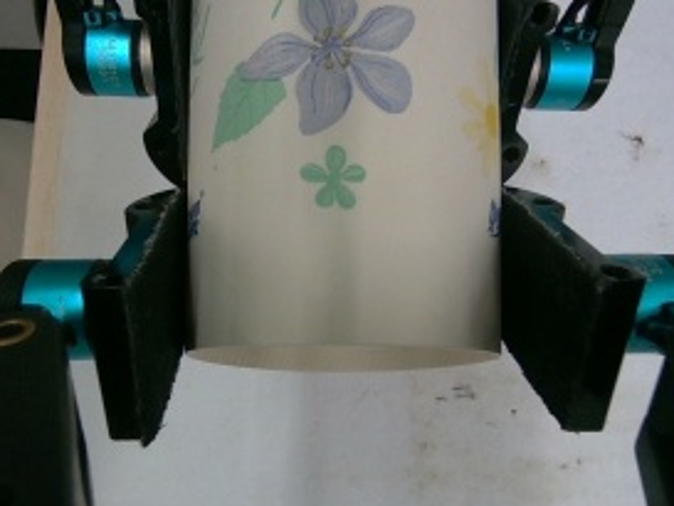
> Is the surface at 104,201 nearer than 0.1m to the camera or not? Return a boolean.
False
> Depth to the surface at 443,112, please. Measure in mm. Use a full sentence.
From where the picture was taken, the surface at 443,112 is about 78mm away.
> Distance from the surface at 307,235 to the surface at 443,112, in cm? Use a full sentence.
The distance of the surface at 443,112 from the surface at 307,235 is about 2.7cm.
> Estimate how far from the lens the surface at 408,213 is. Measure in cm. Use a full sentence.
From where the picture was taken, the surface at 408,213 is about 7.6cm away.
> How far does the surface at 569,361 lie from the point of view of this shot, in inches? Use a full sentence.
The surface at 569,361 lies at roughly 2.9in from the camera.
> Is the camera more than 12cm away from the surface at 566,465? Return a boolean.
True
